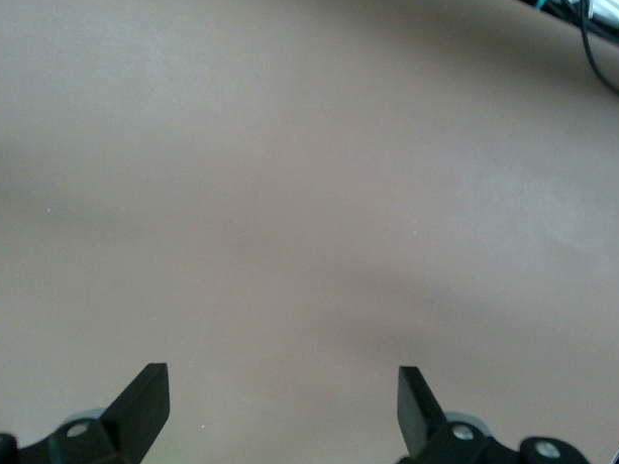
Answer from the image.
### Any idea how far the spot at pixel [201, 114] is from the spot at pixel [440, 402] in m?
About 0.603 m

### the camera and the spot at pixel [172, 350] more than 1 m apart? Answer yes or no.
No

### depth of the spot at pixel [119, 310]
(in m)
About 0.617 m

